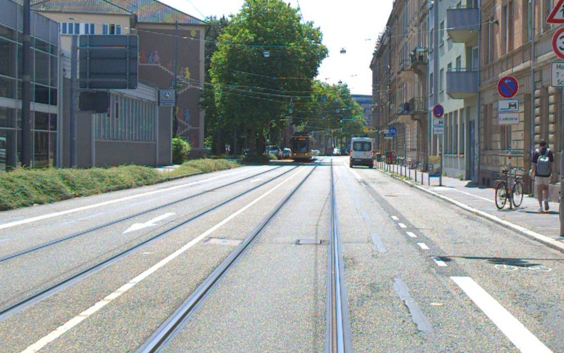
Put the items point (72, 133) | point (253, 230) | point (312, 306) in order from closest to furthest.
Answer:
1. point (312, 306)
2. point (253, 230)
3. point (72, 133)

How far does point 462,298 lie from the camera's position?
920 cm

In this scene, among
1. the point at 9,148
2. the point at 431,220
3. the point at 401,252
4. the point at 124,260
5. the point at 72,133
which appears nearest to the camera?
the point at 124,260

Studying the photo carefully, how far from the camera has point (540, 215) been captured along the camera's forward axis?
65.9ft

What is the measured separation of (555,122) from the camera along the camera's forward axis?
83.9 feet

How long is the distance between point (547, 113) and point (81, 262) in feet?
62.3

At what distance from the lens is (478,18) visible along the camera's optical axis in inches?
1514

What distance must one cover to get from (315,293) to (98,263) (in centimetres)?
356

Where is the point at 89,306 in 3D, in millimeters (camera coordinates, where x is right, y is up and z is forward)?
(-1885, -1217, 8738)

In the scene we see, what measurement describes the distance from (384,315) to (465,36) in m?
34.4

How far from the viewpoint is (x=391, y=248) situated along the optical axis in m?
14.0

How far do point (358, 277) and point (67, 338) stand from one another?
4349 millimetres

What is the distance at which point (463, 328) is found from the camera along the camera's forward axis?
759cm

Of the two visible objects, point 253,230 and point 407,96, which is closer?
point 253,230

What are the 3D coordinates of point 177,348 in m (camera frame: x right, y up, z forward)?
(-0.81, -1.28, 6.90)

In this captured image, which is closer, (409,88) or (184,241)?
(184,241)

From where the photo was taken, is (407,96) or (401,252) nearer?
(401,252)

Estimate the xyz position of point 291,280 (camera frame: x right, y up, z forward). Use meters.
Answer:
(0.12, -1.18, 10.38)

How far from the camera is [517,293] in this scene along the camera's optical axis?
9676 millimetres

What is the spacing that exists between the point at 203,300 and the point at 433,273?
3388 millimetres

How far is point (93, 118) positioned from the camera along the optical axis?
48888mm

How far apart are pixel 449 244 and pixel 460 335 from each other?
7.52 metres

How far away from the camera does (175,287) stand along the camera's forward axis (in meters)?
9.93
